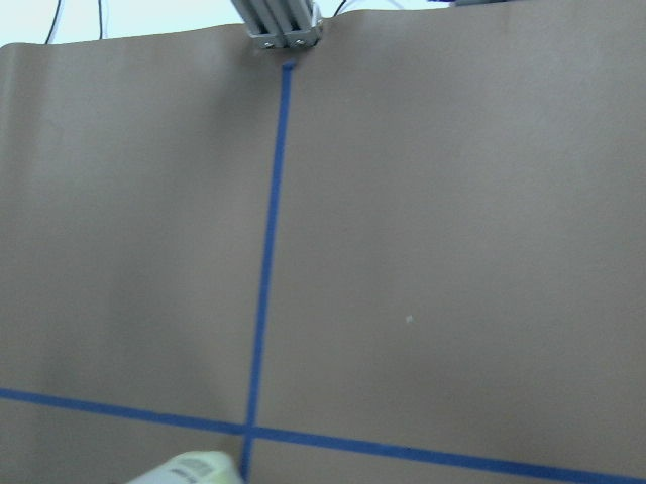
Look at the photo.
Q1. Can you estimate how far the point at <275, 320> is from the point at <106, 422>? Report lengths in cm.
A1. It's about 20.4cm.

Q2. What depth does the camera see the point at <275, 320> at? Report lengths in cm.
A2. Close to 43.9cm.

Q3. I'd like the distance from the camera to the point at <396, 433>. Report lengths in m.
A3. That's 0.398m.

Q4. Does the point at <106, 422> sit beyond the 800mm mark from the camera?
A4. no

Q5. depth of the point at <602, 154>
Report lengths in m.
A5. Approximately 0.392m.

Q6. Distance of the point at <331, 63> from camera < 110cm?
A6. yes

